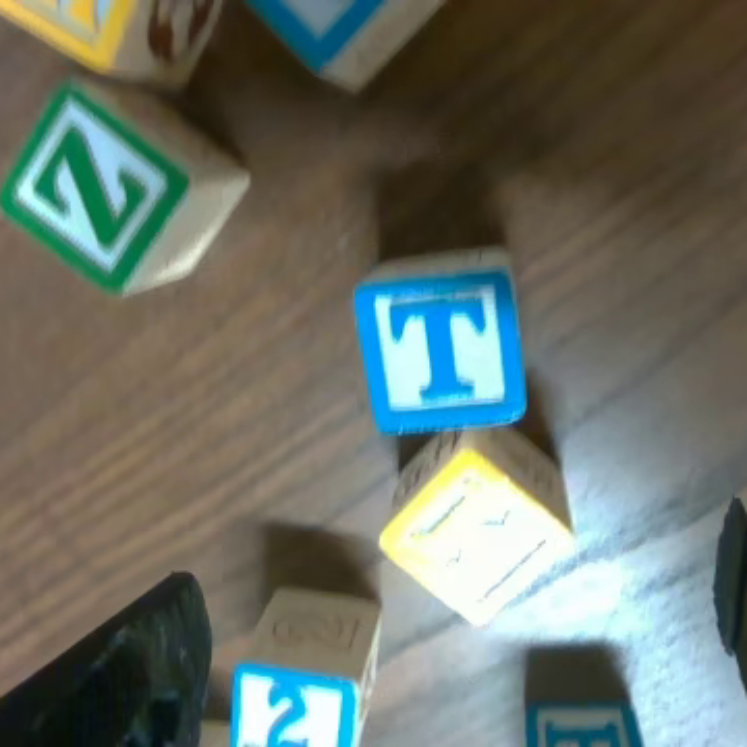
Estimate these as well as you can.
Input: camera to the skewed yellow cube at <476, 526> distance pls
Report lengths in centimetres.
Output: 13.9
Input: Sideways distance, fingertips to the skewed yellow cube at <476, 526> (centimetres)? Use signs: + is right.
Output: 0.6
